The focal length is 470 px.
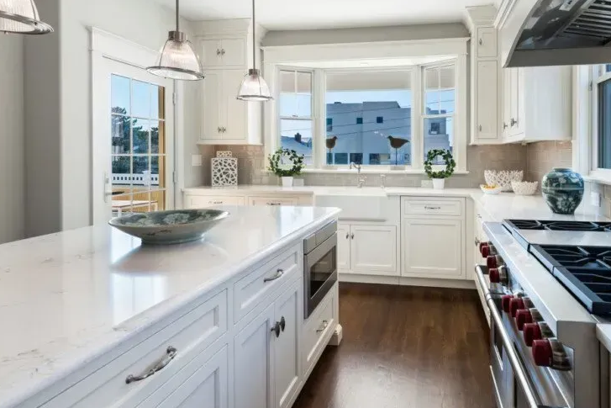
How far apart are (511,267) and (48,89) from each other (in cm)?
308

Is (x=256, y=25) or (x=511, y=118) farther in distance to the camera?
(x=256, y=25)

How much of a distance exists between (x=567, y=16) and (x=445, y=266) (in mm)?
2874

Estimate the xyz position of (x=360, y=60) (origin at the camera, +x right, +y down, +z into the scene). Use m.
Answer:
(0.57, -1.46, 4.78)

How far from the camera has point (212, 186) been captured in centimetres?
504

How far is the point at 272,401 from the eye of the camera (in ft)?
6.06

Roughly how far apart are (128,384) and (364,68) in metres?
4.63

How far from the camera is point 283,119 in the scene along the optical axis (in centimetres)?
521

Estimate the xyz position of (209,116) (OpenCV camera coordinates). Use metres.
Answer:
(-0.97, -0.89, 4.84)

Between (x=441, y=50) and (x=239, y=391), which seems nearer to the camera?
(x=239, y=391)

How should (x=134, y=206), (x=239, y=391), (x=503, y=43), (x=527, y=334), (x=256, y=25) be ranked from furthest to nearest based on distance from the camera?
(x=256, y=25)
(x=134, y=206)
(x=503, y=43)
(x=239, y=391)
(x=527, y=334)

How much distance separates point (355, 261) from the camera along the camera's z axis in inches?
172

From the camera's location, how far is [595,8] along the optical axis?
153cm

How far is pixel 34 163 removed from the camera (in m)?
3.25

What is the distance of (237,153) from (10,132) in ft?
7.79

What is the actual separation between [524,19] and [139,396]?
5.04 feet

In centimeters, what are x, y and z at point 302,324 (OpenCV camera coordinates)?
(-1, 56, 223)

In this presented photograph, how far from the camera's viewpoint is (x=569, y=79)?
3.02m

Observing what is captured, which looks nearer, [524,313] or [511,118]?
[524,313]

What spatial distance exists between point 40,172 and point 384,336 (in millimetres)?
2561

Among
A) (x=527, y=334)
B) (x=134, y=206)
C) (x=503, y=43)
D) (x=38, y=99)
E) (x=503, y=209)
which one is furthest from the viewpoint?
(x=134, y=206)

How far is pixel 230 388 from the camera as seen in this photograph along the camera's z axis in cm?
146

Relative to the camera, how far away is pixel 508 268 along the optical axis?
1.54 m
